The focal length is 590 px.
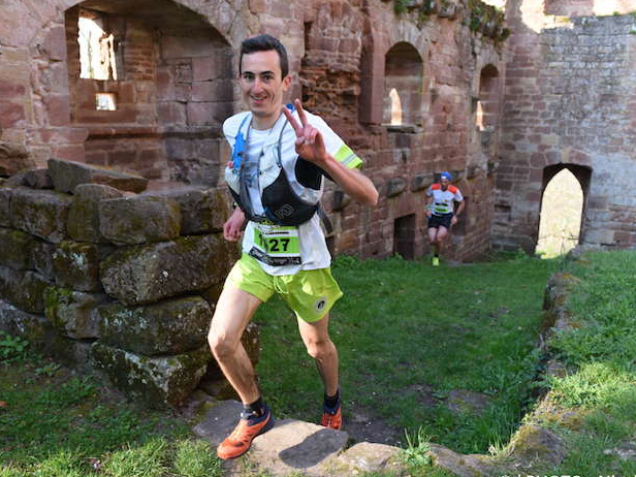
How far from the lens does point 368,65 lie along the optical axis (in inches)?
340

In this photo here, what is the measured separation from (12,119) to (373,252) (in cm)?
601

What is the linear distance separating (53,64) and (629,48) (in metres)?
12.5

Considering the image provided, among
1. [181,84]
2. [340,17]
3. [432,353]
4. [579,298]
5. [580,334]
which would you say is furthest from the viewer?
[340,17]

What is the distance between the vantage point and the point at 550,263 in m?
11.3

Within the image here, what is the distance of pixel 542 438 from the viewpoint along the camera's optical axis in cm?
269

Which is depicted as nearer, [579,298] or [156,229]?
[156,229]

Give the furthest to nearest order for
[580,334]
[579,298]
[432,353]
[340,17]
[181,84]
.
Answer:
[340,17] > [181,84] > [432,353] > [579,298] > [580,334]

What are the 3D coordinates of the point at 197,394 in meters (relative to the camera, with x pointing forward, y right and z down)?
(3.21, -0.66, 0.86)

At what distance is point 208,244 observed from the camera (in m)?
3.18

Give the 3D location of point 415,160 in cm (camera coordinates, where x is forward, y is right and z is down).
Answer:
(1044, 170, -136)

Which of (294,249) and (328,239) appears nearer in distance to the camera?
(294,249)

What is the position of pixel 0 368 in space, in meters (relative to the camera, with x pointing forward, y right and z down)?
(3.40, -1.86, 0.76)

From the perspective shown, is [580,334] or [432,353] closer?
[580,334]

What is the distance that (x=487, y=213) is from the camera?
1452 cm

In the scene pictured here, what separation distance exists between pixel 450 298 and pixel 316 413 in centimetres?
402

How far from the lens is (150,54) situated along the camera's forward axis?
259 inches

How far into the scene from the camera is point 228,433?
2.88m

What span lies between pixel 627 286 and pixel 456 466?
3.13 meters

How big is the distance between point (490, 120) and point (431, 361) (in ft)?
33.2

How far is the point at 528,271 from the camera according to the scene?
405 inches

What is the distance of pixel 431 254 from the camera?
37.2 ft

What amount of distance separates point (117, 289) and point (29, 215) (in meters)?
0.86
